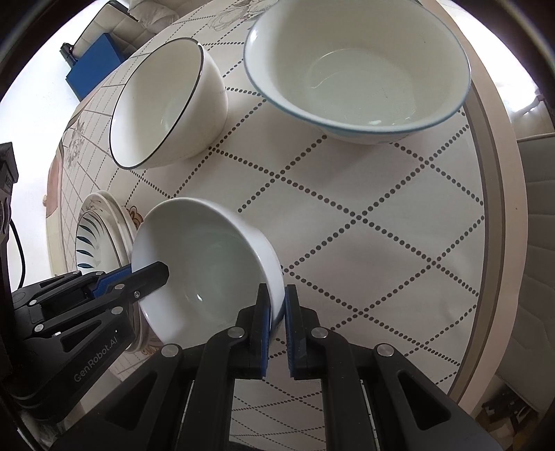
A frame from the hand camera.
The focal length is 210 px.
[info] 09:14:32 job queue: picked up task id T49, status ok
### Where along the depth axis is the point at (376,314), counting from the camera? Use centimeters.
13.3 cm from the camera.

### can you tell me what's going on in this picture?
black robot grippers are reaching in at a white cup on a round table with a dotted criss-cross pattern, with other white dishes nearby.

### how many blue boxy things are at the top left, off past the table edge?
just one

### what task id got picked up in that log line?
T49

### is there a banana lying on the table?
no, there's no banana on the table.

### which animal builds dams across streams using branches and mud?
a beaver

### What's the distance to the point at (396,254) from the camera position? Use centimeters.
Looks like 12.5 cm.

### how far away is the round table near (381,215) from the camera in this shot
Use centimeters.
It's about 12.6 cm away.

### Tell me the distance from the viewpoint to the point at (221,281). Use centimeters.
About 15.6 cm.

